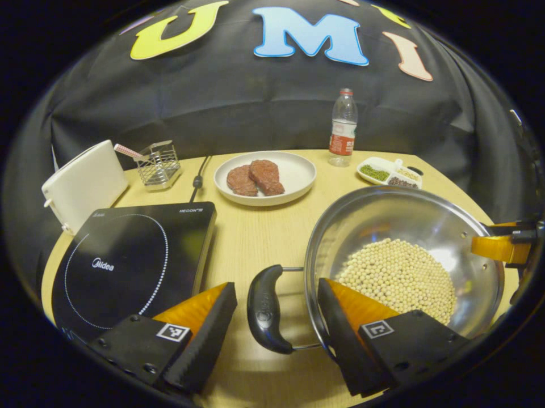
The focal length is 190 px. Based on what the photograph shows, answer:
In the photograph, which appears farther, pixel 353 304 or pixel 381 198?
pixel 381 198

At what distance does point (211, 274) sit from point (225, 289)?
92 mm

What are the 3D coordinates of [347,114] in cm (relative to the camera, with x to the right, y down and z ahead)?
(17.6, -23.8, 35.0)

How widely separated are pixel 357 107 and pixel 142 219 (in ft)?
2.061

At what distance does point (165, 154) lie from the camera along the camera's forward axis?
15.79 inches

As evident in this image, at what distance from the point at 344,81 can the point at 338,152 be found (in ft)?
0.910

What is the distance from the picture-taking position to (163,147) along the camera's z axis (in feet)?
1.267

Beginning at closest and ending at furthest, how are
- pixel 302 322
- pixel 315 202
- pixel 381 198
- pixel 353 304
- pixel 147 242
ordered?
1. pixel 353 304
2. pixel 302 322
3. pixel 147 242
4. pixel 381 198
5. pixel 315 202

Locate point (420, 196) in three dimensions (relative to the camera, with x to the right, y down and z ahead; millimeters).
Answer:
(214, -14, 197)

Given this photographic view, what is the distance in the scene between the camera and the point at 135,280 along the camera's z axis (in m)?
0.137

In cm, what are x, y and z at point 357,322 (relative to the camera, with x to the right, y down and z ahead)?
(4.9, 7.6, 7.3)

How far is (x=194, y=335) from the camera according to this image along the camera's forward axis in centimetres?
6.5

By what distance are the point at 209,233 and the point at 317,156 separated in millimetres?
403

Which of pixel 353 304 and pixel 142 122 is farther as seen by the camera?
pixel 142 122

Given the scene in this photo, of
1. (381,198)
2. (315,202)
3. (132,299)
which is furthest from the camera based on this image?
(315,202)

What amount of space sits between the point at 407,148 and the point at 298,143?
44.2cm

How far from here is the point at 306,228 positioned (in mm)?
273

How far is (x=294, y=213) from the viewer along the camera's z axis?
0.300 meters

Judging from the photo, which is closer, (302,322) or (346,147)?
(302,322)

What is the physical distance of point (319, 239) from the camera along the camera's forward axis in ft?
0.519

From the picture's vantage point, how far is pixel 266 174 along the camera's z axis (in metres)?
0.371

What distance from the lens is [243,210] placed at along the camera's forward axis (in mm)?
314

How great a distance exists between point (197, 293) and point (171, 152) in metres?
0.413
